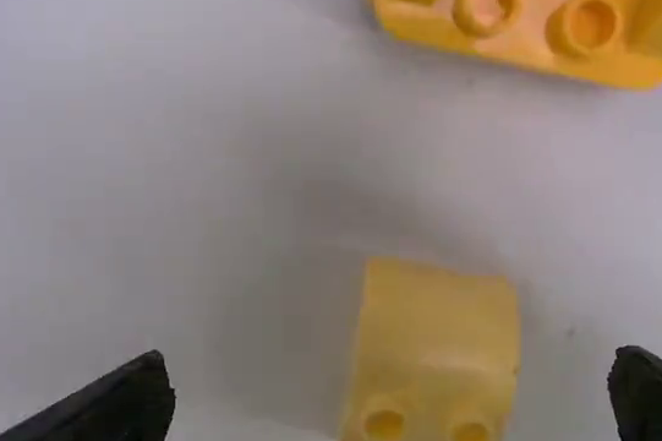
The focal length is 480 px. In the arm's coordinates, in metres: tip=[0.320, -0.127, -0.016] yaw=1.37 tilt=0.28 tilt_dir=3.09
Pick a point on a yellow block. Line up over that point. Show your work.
Yellow block: at (436, 357)
Spot straight below the gripper: (392, 375)
Gap right in the picture ≈ 0.008 m
Gap up in the picture ≈ 0.009 m
Picture right, in the arm's axes = (cos(yaw), sin(yaw)) = (cos(1.37), sin(1.37)) = (0.199, 0.980)
Picture up, in the arm's axes = (-sin(yaw), cos(yaw)) = (-0.980, 0.199)
Move = gap right × picture right + gap up × picture up = 0.008 × (0.199, 0.980) + 0.009 × (-0.980, 0.199) = (-0.007, 0.010) m
Target = tip + move = (0.320, -0.127) + (-0.007, 0.010) = (0.313, -0.117) m
Distance to move = √((-0.007)² + 0.010²) = 0.012 m
Lined up before the move (within 0.02 m)? 0.012 < 0.02, so yes
